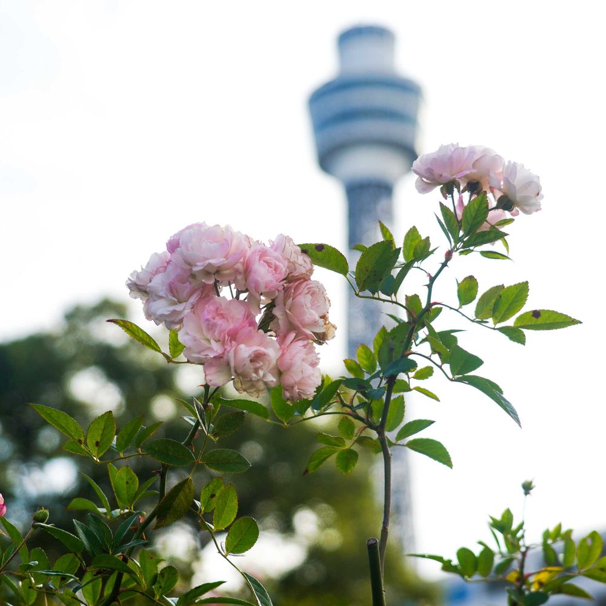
Along the camera's viewing axis, the pink rose cluster located at (239,308) is 688 mm out.
The range from the camera to the green leaf located at (544,320) is 766 mm.
Looking through the camera, the leaf with holes located at (326,257) is about 758 mm away.
The distance between the camera and point (280,276) comes out to 699 mm.
